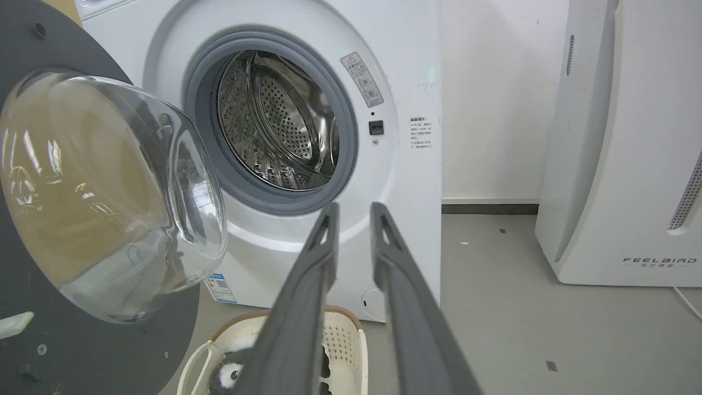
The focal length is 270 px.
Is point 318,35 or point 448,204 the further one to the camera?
point 448,204

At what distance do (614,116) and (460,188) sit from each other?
52.7cm

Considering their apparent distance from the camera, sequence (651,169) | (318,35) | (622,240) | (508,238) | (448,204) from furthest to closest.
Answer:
(448,204) → (508,238) → (622,240) → (651,169) → (318,35)

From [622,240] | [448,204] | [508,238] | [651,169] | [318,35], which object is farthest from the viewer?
[448,204]

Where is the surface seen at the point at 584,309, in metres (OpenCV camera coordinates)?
(0.538, 0.264, 0.597)

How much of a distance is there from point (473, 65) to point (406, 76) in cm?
54.0

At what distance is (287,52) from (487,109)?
2.157 ft

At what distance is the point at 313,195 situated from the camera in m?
0.53

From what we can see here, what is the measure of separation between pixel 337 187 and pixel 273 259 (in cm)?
24.3

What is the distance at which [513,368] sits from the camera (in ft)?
1.70

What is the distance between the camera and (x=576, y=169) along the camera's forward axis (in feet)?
1.82

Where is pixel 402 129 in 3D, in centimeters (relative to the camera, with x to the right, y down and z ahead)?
(7.7, -9.5, 39.6)

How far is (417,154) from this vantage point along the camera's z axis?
40.8cm

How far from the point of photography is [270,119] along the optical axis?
0.88 metres

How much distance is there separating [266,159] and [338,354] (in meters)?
0.58

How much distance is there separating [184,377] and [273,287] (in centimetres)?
25.4

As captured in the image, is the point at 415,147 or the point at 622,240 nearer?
the point at 415,147

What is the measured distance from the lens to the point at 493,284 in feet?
2.31

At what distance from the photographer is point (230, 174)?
57.2 centimetres

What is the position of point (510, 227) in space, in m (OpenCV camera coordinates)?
(0.535, 0.113, 0.893)

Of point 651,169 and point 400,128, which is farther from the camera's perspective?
point 651,169

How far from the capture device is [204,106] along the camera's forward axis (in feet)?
1.69

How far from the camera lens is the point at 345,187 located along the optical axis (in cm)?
49.3
